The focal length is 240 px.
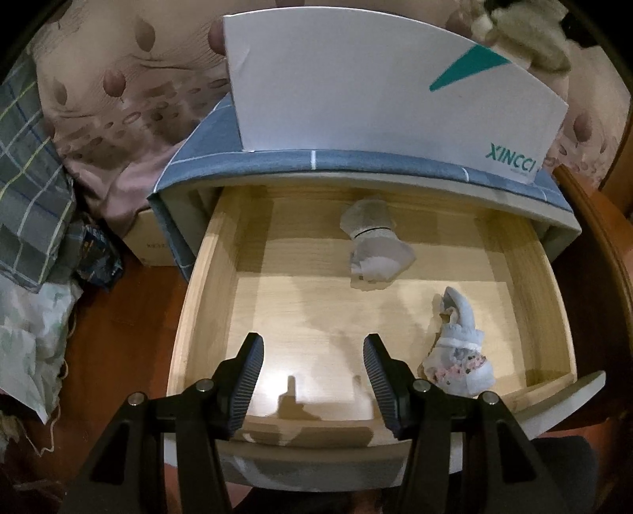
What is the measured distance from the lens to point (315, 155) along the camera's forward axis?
0.172 m

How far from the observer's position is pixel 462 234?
1.075 feet

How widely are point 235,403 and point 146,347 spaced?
0.671 meters

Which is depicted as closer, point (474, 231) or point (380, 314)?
point (380, 314)

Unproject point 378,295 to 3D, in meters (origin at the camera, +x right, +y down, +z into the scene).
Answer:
(0.077, 0.029, 0.281)

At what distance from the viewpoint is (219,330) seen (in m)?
0.236

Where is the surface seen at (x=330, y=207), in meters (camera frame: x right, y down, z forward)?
(0.025, -0.092, 0.348)

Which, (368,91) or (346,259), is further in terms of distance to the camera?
(346,259)

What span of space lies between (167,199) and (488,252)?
427 millimetres

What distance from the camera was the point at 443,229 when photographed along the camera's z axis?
332mm

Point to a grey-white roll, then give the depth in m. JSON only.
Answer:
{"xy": [375, 244], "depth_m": 0.264}

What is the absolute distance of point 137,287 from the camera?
2.097 feet

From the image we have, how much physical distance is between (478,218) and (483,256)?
0.271 feet

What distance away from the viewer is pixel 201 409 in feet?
0.211

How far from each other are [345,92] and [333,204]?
0.702ft

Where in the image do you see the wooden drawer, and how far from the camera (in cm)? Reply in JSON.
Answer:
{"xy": [198, 297], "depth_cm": 19.5}

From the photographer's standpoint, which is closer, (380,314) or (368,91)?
(368,91)

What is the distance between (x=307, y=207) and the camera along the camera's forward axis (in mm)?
347

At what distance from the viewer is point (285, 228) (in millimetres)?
328
